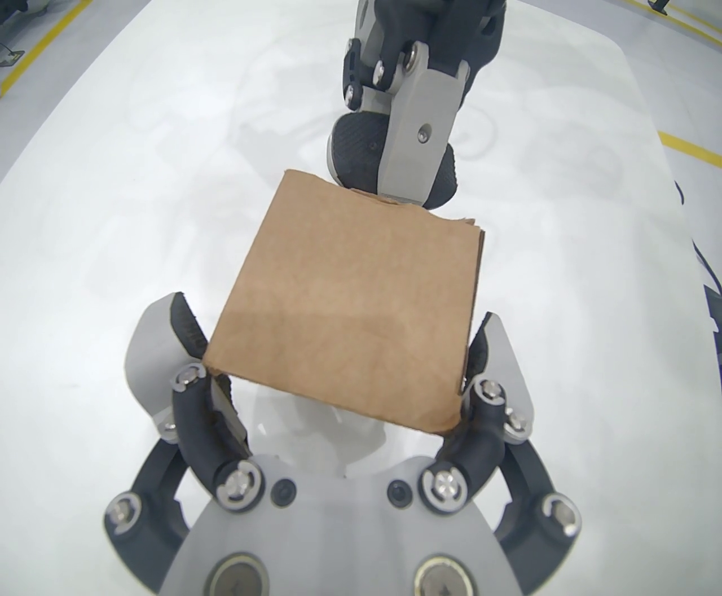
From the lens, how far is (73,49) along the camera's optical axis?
0.764 ft

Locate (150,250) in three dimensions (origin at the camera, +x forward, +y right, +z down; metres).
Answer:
(0.174, -0.129, -0.034)

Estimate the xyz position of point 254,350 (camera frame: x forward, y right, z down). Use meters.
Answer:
(0.084, -0.028, 0.015)

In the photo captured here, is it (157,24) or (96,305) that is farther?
(157,24)

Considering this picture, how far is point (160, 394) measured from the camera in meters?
0.077

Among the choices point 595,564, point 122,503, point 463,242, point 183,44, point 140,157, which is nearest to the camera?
point 122,503

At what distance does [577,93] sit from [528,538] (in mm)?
408

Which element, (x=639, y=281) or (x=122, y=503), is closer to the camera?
(x=122, y=503)

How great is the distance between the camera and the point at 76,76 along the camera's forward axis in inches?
8.68

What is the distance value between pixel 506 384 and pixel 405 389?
35mm

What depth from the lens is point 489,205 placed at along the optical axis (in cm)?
20.9

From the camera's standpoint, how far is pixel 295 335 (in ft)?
0.283

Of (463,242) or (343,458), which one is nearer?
(463,242)

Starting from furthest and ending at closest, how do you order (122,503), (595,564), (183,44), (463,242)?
(183,44) → (595,564) → (463,242) → (122,503)

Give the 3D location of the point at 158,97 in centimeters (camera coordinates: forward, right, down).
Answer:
(21.6, -15.9, -17.4)

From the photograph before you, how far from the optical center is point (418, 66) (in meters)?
0.081

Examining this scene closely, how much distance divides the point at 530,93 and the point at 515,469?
34.6 centimetres

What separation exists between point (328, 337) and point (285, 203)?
5.5 centimetres

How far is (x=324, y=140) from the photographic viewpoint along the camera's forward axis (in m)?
0.214

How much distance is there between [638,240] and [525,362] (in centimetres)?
16.8

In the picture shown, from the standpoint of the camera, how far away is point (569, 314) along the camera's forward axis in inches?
7.34

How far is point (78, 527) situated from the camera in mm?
123

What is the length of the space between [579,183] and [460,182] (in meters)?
0.116
